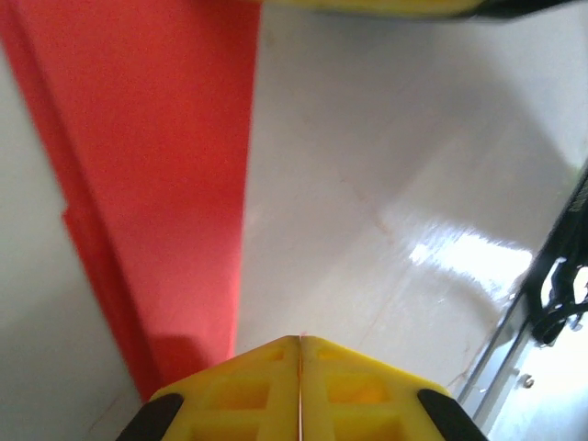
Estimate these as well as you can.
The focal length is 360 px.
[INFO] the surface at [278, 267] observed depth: 108 millimeters.
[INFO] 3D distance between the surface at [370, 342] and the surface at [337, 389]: 73 millimeters.
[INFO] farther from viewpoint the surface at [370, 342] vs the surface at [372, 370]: The surface at [370, 342].
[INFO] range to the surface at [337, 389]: 72 millimeters.
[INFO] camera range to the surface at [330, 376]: 70 millimeters.
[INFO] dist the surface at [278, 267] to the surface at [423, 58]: 96 millimeters.
